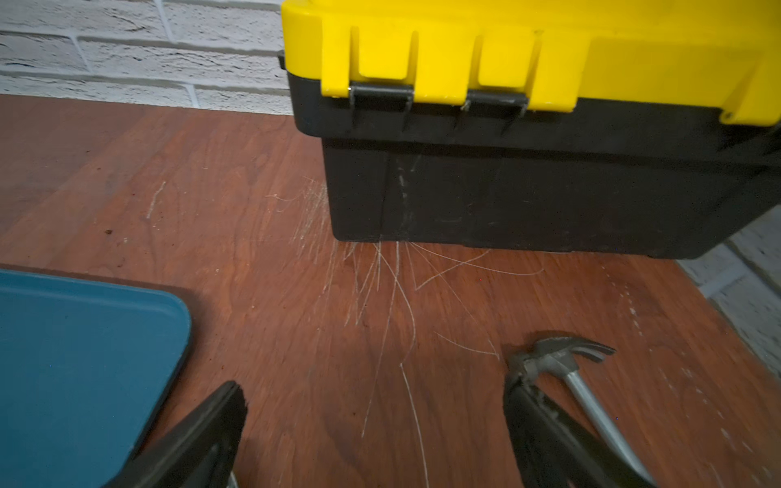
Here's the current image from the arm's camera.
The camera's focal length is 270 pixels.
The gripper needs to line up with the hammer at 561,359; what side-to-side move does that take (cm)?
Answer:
Right by 10.5 centimeters
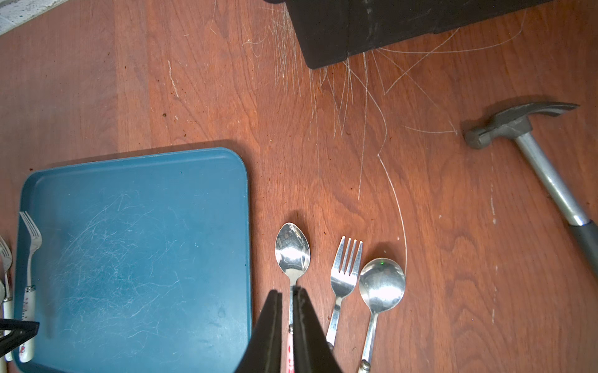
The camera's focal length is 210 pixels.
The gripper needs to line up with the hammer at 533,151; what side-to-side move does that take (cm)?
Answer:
Right by 18.1 centimeters
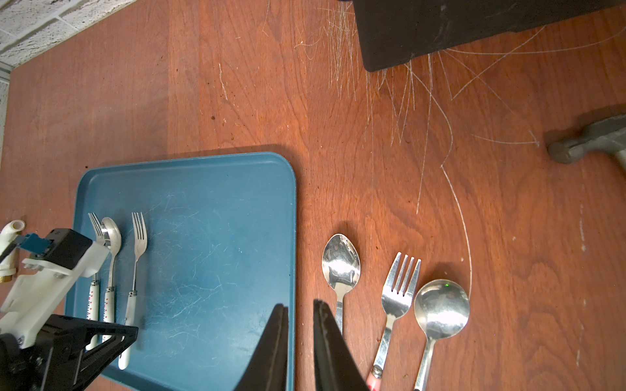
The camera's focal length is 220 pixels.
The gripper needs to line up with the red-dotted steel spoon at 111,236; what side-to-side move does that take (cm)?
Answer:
Left by 27.3 centimeters
